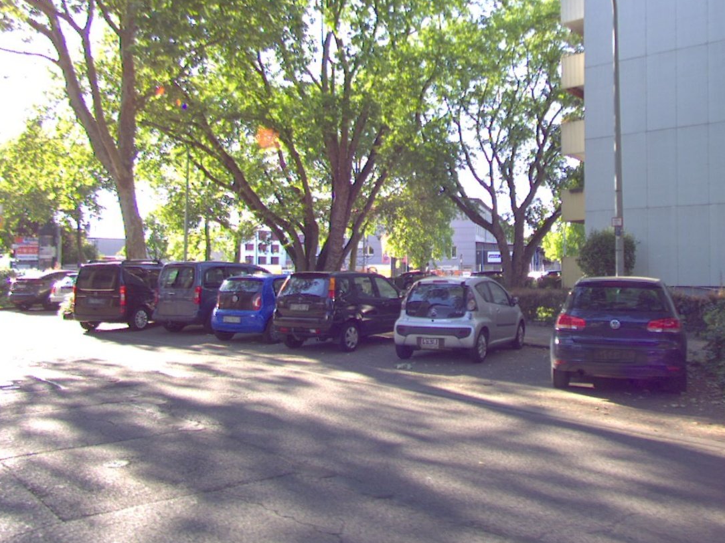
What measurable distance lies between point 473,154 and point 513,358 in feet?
104

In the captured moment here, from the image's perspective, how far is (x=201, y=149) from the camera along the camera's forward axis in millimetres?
37466

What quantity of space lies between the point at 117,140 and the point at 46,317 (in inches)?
270

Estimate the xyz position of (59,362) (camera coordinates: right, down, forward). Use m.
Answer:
(-5.07, 1.49, 11.98)

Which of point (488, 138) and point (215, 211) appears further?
point (215, 211)

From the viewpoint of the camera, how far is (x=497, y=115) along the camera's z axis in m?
42.2

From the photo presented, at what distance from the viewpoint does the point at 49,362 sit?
11.9 meters

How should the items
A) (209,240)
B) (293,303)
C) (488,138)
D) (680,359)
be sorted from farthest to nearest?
(209,240) > (488,138) > (293,303) > (680,359)

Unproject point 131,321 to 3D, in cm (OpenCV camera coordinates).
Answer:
(-592, 124, 1812)

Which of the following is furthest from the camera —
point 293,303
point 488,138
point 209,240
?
point 209,240

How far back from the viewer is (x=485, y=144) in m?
40.5

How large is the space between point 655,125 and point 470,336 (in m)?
16.2

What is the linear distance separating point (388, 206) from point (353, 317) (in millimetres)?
42187

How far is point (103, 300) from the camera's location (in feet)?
58.5

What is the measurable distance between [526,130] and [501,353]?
3218 centimetres

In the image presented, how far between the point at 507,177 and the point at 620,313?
126 ft

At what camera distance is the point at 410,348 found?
11.9 meters

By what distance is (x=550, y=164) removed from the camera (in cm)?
4908

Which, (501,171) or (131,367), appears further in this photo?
(501,171)

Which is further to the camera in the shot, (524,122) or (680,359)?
(524,122)

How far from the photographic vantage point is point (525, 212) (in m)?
45.8

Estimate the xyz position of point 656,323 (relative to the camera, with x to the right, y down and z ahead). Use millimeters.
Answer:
(3568, 618, 7792)

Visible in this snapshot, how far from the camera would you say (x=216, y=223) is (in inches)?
2288
